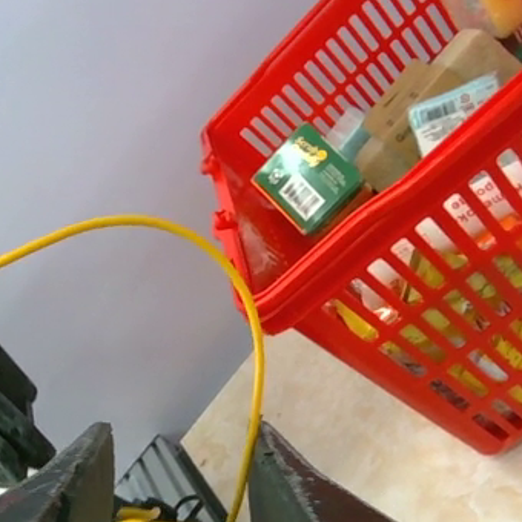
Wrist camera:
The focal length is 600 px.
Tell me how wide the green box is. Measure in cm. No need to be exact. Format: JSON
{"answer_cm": 7}

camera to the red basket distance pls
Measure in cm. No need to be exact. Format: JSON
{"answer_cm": 36}

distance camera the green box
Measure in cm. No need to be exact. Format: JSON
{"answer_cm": 50}

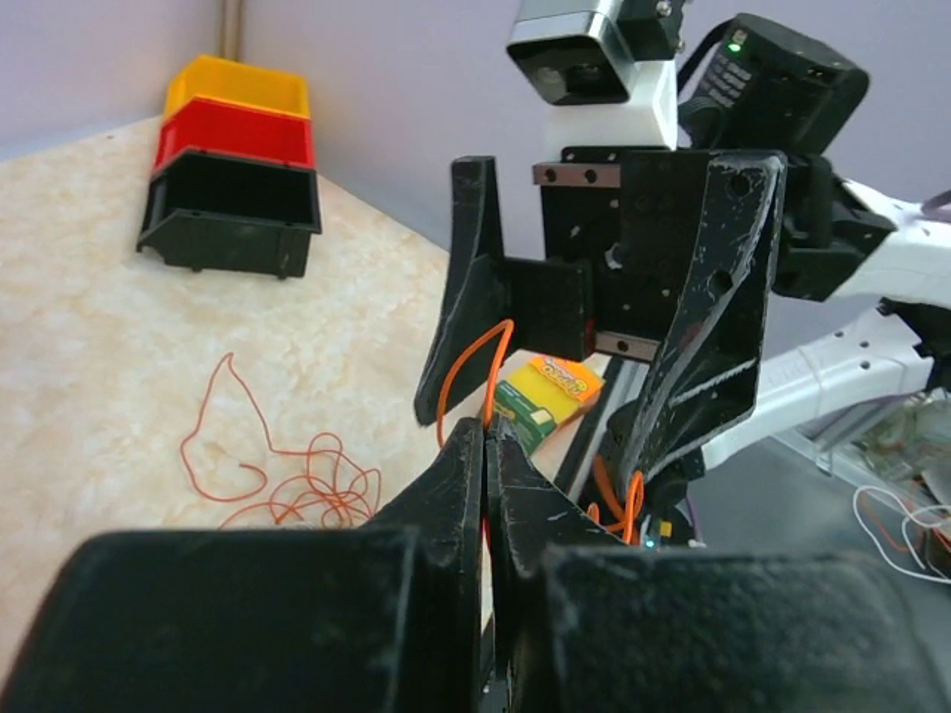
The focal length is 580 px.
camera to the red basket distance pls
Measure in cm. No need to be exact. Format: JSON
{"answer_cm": 74}

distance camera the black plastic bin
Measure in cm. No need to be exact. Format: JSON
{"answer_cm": 60}

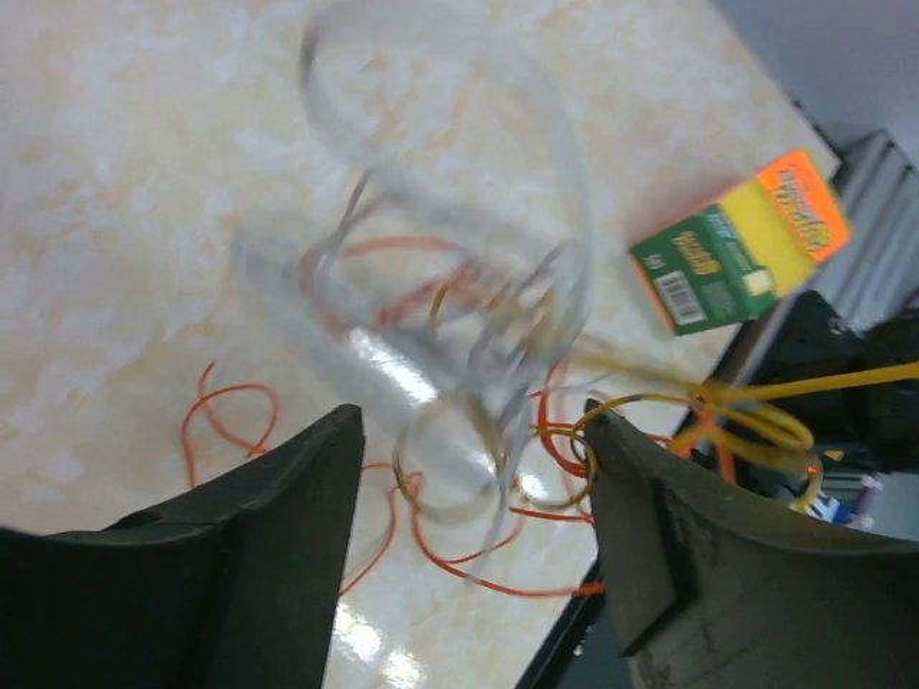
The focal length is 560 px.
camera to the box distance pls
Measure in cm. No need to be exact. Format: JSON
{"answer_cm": 33}

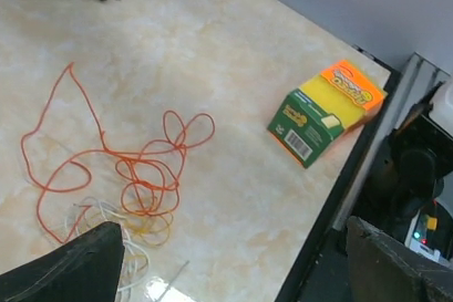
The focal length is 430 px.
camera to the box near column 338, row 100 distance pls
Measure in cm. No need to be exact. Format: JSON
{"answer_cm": 49}

